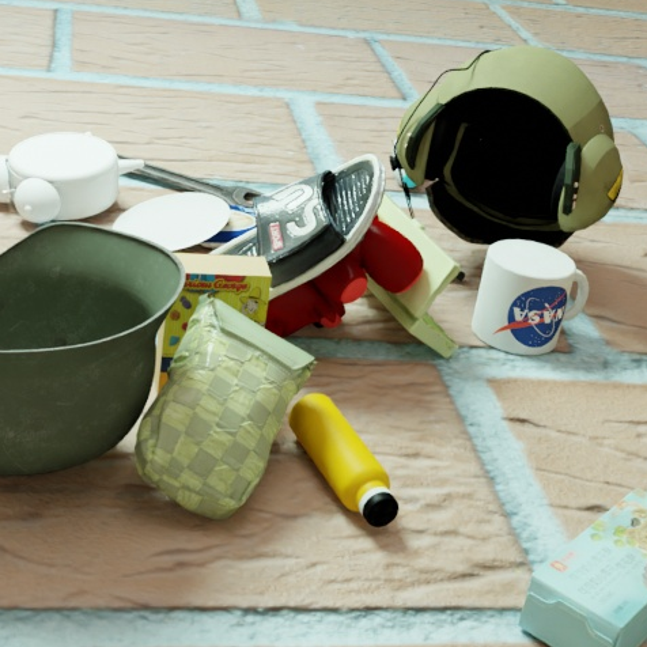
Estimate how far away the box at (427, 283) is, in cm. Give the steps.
Edges: (386, 196), (448, 357)
True span ≈ 18.0 cm
Span in the image = √((448 − 386)² + (357 − 196)²) = 173 px
Focal length ≈ 1250 px
Distance = focal length × true span ÷ span in the image = 1250 × 18.0 ÷ 173 = 130.1 cm
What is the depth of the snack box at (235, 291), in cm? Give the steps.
Edges: (261, 257), (160, 386)
True span ≈ 14.5 cm
Span in the image = √((261 − 160)² + (386 − 257)²) = 164 px
Distance = focal length × true span ÷ span in the image = 1250 × 14.5 ÷ 164 = 110.5 cm
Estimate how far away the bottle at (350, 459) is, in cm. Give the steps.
Edges: (297, 400), (391, 523)
True span ≈ 12.7 cm
Span in the image = √((391 − 297)² + (523 − 400)²) = 155 px
Distance = focal length × true span ÷ span in the image = 1250 × 12.7 ÷ 155 = 102.4 cm
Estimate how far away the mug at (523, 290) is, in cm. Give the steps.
Edges: (476, 296), (589, 295)
True span ≈ 11.9 cm
Span in the image = √((589 − 476)² + (296 − 295)²) = 113 px
Distance = focal length × true span ÷ span in the image = 1250 × 11.9 ÷ 113 = 131.6 cm
